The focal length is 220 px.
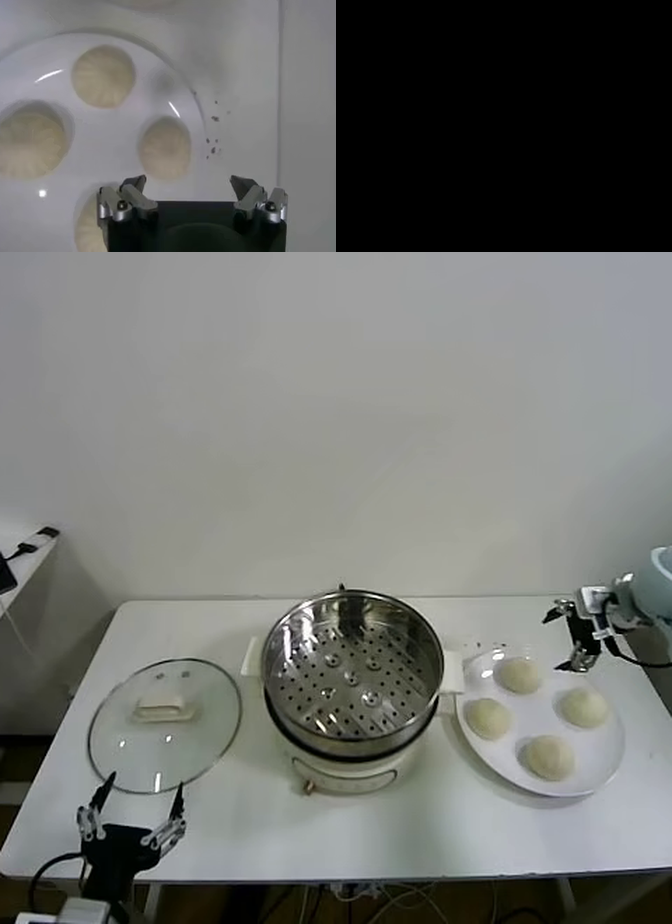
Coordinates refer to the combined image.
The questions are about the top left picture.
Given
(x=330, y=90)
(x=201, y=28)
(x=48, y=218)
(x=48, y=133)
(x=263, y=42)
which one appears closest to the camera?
(x=48, y=133)

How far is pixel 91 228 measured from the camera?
1.010 feet

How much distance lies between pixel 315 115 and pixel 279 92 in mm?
106

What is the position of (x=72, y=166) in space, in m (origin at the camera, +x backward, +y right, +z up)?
(-0.308, -0.128, -0.055)

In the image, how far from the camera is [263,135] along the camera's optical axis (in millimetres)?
422

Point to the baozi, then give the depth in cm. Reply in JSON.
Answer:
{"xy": [166, 148], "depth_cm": 35.2}

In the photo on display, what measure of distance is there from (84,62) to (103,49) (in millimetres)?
31

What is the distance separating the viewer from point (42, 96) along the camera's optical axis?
0.295 meters

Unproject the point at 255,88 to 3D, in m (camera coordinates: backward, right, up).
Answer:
(-0.423, 0.169, 0.072)

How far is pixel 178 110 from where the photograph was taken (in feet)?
1.164

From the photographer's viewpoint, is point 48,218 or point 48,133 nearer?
point 48,133

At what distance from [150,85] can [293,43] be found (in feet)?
1.096

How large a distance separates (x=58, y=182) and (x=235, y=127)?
0.296m

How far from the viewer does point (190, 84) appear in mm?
379

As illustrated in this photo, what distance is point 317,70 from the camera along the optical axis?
476mm

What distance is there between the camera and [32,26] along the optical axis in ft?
1.002

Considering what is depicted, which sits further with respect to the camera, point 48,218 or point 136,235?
point 48,218

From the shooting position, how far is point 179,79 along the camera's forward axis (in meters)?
0.346
